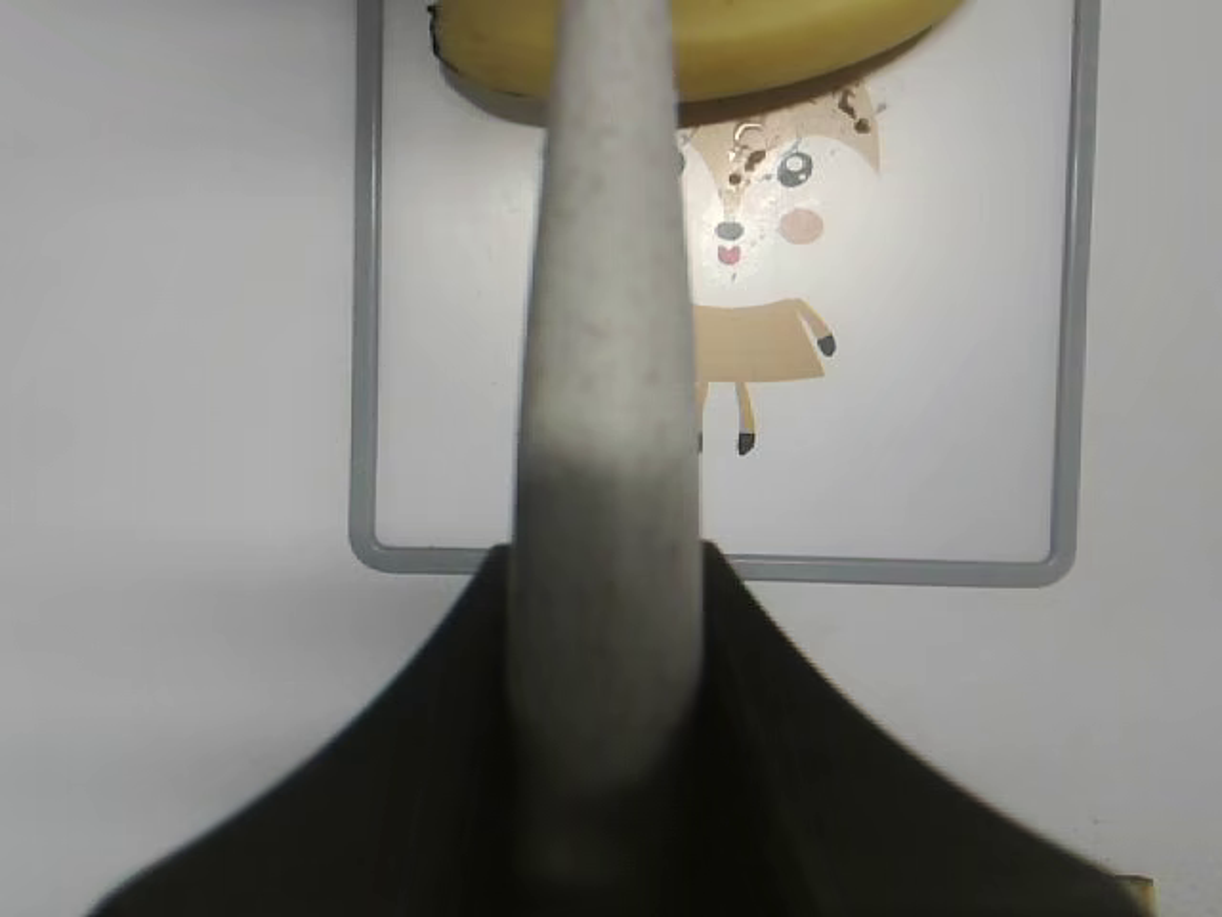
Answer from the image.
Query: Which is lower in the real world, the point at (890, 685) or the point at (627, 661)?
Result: The point at (890, 685).
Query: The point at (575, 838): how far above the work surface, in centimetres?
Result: 21 cm.
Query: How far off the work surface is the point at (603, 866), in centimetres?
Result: 21 cm.
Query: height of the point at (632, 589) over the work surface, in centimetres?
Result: 21 cm.
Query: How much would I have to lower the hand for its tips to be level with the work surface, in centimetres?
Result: 17 cm.
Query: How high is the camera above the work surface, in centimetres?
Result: 29 cm.
